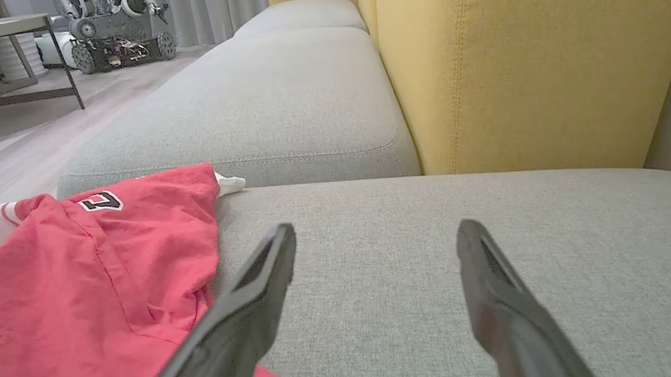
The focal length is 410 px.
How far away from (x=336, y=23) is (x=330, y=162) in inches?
47.86

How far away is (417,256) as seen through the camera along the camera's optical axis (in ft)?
0.950

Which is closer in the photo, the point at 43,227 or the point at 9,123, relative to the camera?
the point at 43,227

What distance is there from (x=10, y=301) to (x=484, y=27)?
480 millimetres

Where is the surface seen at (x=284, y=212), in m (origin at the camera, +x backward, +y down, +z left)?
(-0.374, 0.022, 0.046)

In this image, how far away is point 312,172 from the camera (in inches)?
23.23

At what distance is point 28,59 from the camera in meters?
2.912

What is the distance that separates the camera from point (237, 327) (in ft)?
0.255

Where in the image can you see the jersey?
[83,301]

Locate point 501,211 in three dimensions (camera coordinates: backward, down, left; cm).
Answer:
(-33.9, 1.9, -14.4)

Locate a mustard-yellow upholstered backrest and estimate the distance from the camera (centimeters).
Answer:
[534, 22], 44.1 centimeters

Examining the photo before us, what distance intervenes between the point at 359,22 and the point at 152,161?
1316mm

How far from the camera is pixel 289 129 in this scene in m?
0.628

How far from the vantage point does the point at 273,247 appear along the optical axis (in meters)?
0.099

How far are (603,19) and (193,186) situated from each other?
468mm

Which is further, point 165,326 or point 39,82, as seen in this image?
point 39,82

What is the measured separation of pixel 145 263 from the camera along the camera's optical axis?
26.3 centimetres

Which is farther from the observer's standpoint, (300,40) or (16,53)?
(16,53)

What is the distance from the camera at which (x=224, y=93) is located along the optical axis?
77.0cm
